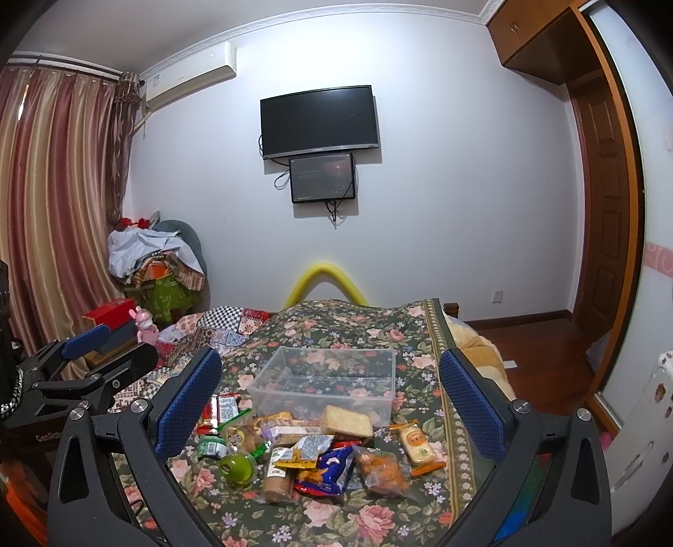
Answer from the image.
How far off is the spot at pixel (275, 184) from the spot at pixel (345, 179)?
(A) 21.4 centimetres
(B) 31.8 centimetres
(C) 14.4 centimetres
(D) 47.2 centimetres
(D) 47.2 centimetres
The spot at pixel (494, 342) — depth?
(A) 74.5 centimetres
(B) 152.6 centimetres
(B) 152.6 centimetres
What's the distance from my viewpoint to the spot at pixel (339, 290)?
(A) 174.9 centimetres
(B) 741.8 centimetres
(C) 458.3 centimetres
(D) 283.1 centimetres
(A) 174.9 centimetres
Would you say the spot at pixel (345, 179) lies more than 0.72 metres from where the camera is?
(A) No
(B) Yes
(B) Yes
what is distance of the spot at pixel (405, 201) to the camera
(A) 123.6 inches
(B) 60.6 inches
(B) 60.6 inches
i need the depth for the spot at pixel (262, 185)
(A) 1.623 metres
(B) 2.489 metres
(A) 1.623 metres
